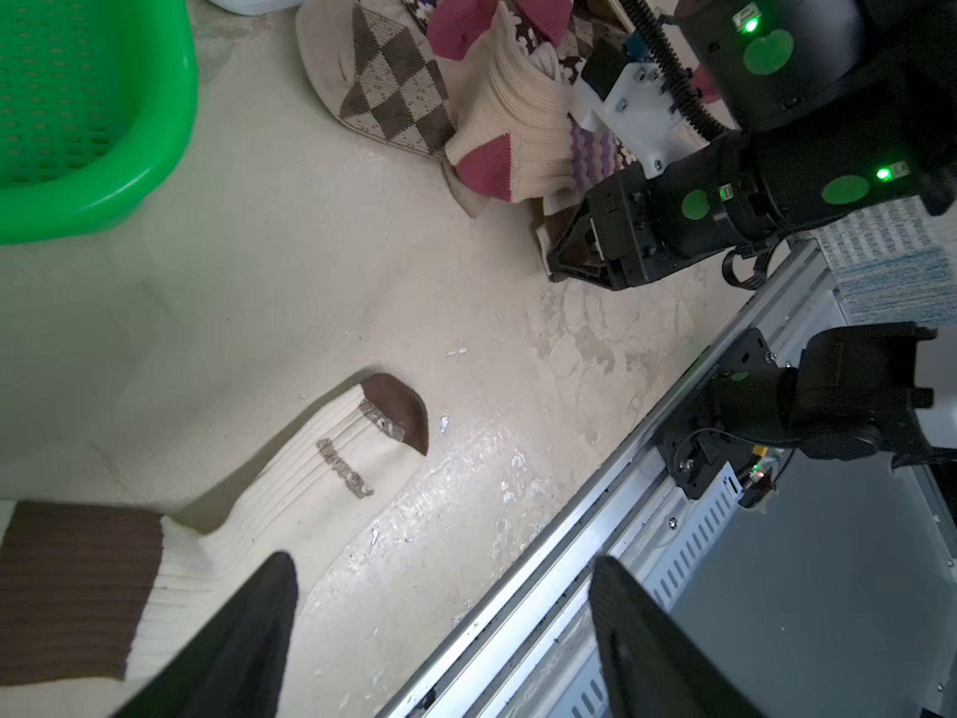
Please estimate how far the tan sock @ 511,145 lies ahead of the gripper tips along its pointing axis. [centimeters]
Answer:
Around 25.2 cm to go.
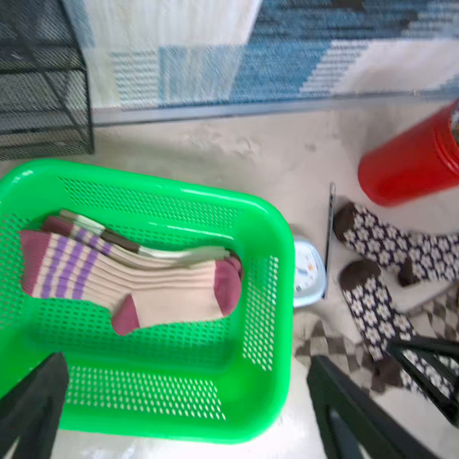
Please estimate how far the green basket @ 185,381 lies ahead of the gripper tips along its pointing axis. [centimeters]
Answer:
Around 15.7 cm to go.
